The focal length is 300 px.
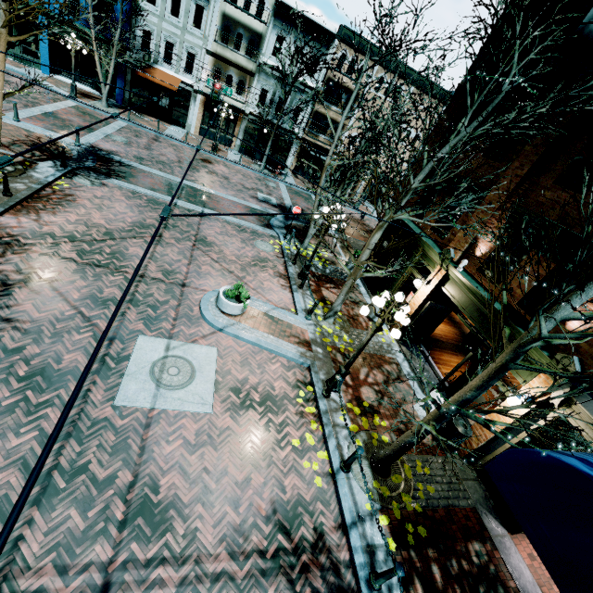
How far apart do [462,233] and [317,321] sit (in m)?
6.04

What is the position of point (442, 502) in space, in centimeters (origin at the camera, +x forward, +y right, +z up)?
(739, 364, -514)

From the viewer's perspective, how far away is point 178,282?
33.3 ft

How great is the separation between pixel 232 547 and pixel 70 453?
3.32 m

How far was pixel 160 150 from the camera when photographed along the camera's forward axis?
1989cm

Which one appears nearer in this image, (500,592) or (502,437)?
(502,437)

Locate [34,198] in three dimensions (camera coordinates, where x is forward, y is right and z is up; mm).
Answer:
(10562, -9325, 3482)

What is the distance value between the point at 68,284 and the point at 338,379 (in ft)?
26.0

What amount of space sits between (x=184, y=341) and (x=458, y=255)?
942 cm

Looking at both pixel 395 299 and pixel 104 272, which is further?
pixel 104 272

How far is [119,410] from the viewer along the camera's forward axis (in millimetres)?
6199

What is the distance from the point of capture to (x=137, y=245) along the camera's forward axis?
10844mm

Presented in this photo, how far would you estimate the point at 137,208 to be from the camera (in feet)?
42.1

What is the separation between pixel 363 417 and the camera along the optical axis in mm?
8516

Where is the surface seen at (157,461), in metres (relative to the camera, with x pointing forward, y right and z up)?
(5.76, -2.69, -3.21)

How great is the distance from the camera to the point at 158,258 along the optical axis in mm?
10711

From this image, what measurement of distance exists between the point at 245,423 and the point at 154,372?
8.24 feet

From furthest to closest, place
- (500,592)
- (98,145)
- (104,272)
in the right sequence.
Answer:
1. (98,145)
2. (104,272)
3. (500,592)

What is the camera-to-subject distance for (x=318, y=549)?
18.6ft

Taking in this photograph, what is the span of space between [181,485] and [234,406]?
205 centimetres

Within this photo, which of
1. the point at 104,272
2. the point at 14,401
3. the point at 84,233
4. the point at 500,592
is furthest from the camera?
the point at 84,233

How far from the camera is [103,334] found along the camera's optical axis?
62.6 inches

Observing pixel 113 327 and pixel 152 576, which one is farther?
pixel 113 327
